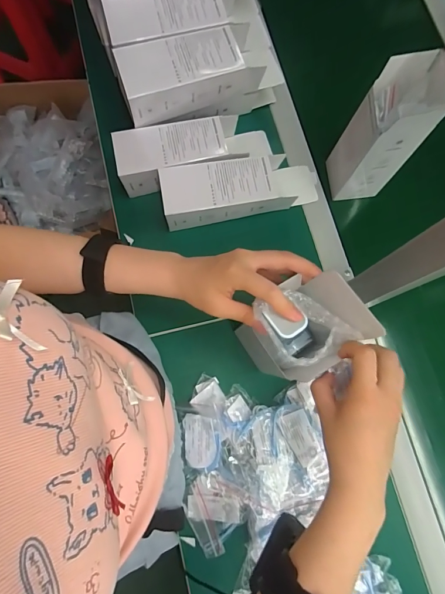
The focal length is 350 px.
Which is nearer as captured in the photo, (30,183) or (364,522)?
(364,522)

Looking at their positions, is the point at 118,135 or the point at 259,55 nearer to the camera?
the point at 118,135

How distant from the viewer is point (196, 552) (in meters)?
0.452

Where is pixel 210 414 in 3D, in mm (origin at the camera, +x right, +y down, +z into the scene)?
(-17, 157, 456)

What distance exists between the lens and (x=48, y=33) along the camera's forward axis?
4.431ft

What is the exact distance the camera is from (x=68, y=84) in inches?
43.58

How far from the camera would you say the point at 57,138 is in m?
1.144

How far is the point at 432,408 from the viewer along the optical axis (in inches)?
37.25

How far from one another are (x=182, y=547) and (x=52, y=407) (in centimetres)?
38.8

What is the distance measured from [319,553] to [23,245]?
14.74 inches

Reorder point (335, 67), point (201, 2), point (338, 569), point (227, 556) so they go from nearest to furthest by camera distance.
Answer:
1. point (338, 569)
2. point (227, 556)
3. point (201, 2)
4. point (335, 67)

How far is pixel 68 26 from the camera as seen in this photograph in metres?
1.332

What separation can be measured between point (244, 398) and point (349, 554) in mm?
228

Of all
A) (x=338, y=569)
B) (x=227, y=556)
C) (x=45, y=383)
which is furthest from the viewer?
(x=227, y=556)

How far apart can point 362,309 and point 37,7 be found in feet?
5.452

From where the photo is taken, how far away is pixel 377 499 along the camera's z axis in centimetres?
28.0

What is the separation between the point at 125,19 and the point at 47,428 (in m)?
0.534

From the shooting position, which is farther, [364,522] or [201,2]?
[201,2]

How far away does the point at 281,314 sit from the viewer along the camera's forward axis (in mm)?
304

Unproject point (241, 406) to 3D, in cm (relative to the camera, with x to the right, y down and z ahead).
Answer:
(2.4, 15.0, 47.3)

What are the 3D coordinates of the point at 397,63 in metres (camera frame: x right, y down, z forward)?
(0.204, -0.274, 0.419)

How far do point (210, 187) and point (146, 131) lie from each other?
12.9 cm

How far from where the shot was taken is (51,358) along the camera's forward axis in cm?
19.4
